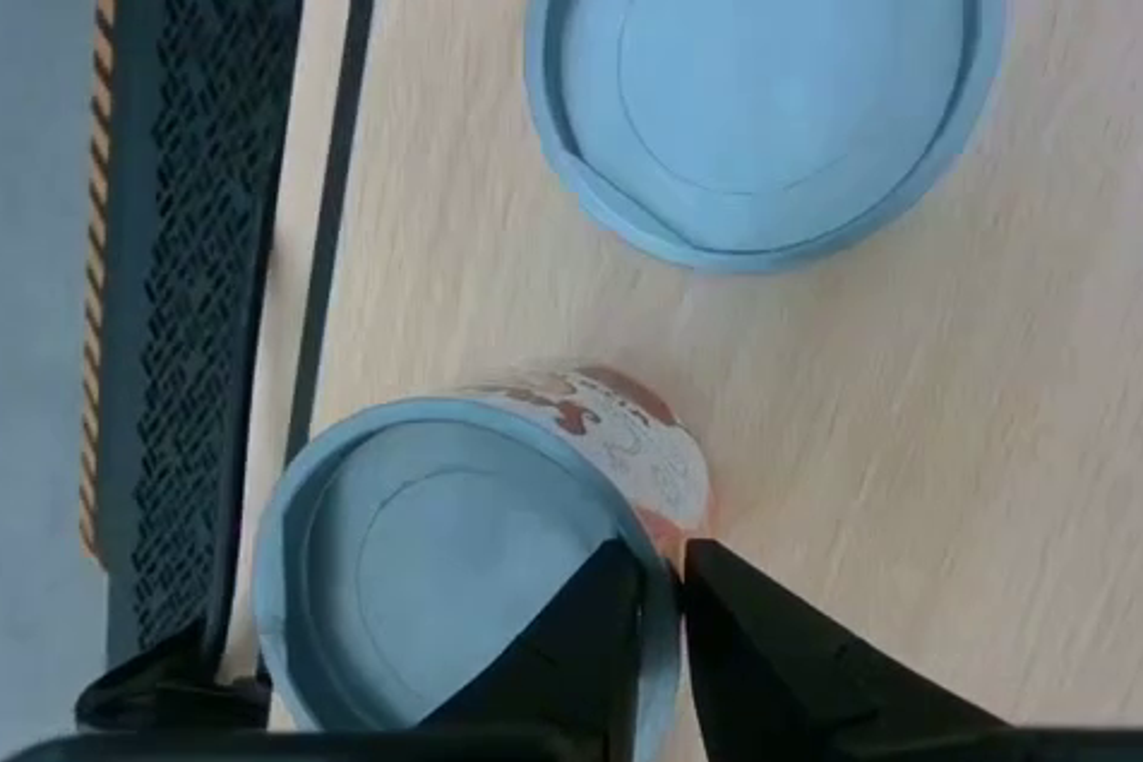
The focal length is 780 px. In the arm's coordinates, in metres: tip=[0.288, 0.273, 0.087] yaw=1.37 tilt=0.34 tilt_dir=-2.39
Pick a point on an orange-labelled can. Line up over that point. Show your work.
Orange-labelled can: at (459, 566)
Spot straight below the gripper: (698, 512)
Error right in the picture ≈ -0.031 m
Error up in the picture ≈ 0.000 m
Picture right, in the arm's axes = (cos(yaw), sin(yaw)) = (cos(1.37), sin(1.37)) = (0.199, 0.980)
Picture up, in the arm's axes = (-sin(yaw), cos(yaw)) = (-0.980, 0.199)
Move = error right × picture right + error up × picture up = -0.031 × (0.199, 0.980) + 0.000 × (-0.980, 0.199) = (-0.006, -0.030) m
New position = tip + move = (0.288, 0.273) + (-0.006, -0.030) = (0.282, 0.243) m
Length of the move = √((-0.006)² + (-0.030)²) = 0.031 m
Lined up before moving (within 0.02 m)? 0.031 ≥ 0.02, so no
